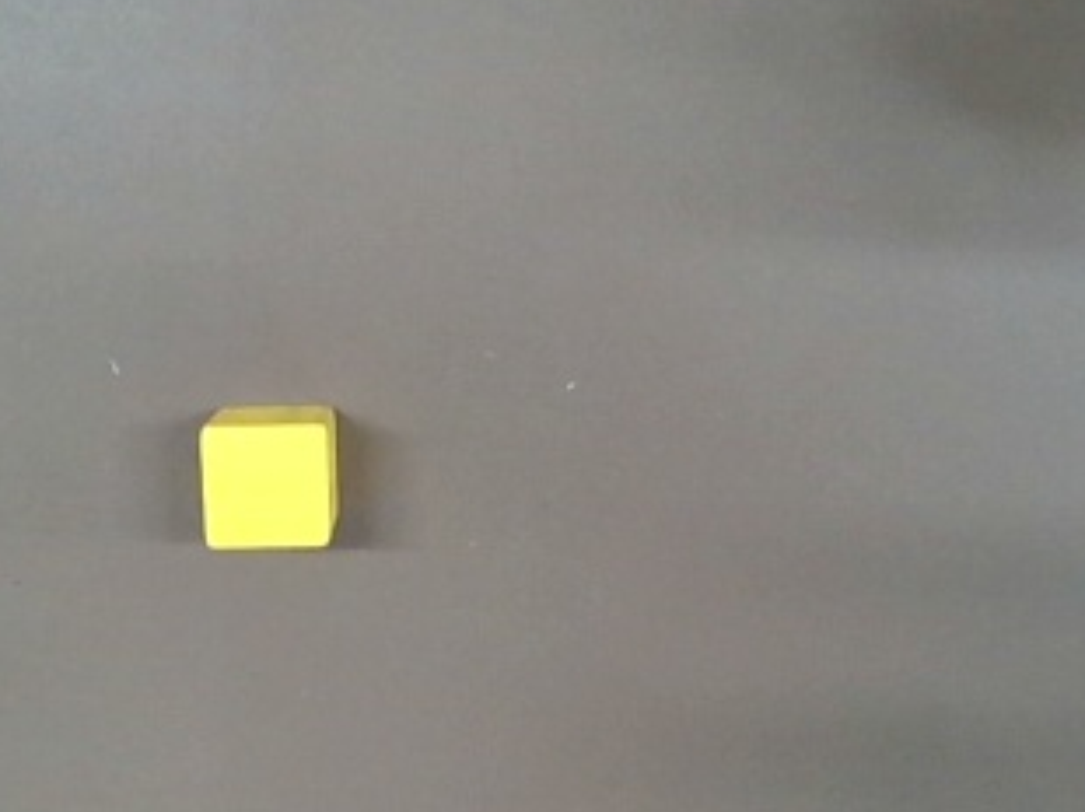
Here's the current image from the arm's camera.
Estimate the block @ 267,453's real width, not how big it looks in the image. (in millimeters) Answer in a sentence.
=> The estimated width of the block @ 267,453 is 51 mm.
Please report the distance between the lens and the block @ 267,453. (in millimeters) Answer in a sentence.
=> The block @ 267,453 lies at roughly 527 mm from the camera.
